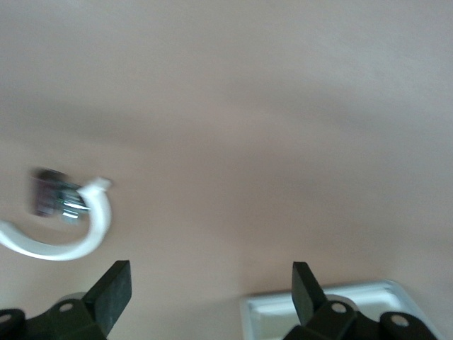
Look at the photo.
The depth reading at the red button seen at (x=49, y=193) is 14.2 inches.
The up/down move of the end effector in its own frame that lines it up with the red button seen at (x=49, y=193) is 0.7 inches up.
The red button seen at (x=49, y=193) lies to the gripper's left.
